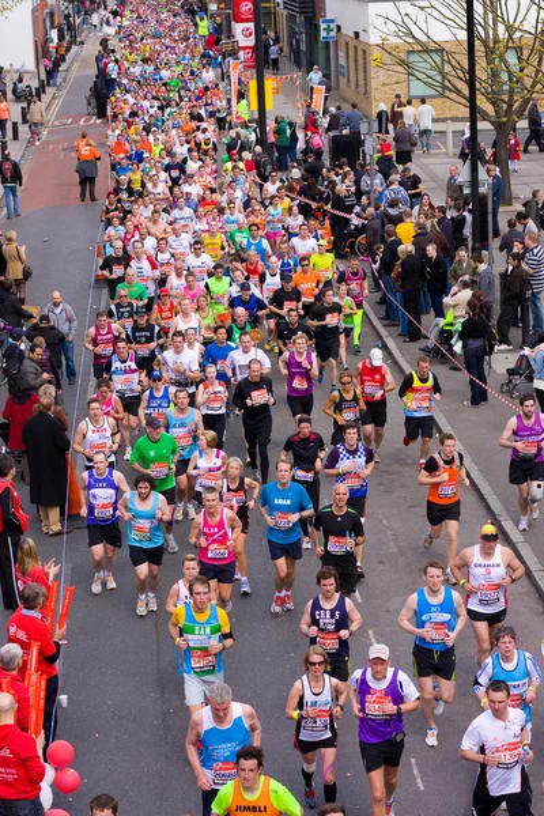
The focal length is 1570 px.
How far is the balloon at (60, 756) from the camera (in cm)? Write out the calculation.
Endpoints: (60, 739), (60, 768)
Real size ≈ 18.6 cm
Size in pixels = 768 - 739 = 29 px
Depth = focal length * real size / size in pixels = 1570 * 18.6 / 29 = 1007.0 cm
